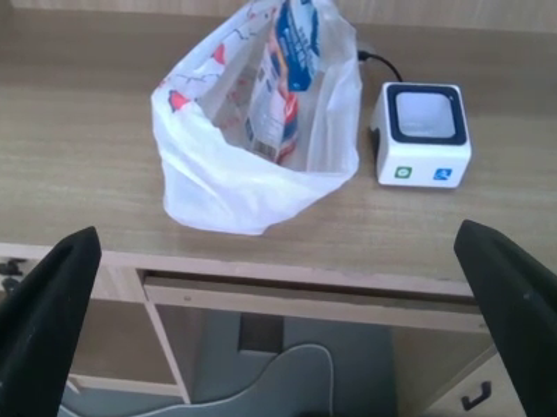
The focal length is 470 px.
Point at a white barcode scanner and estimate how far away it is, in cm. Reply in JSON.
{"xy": [418, 124], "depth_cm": 50.4}
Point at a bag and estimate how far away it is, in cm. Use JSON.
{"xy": [235, 194], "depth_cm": 44.3}
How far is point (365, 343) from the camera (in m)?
1.149
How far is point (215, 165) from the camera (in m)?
0.428
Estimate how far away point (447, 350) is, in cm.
79.2
